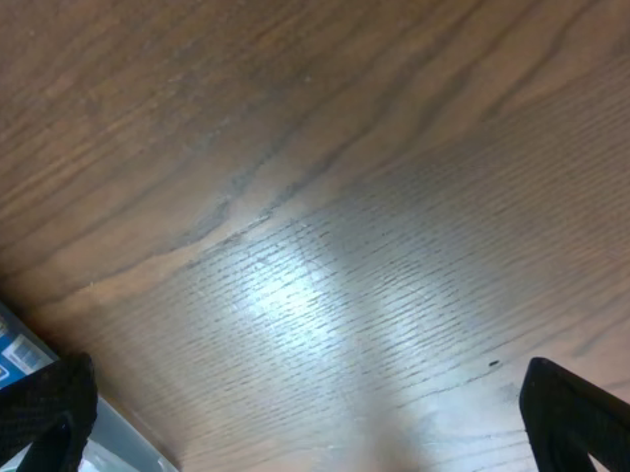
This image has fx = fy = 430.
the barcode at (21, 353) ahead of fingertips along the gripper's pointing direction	134 mm
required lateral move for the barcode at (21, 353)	left
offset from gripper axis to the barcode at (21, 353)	176 mm to the left, then 105 mm down
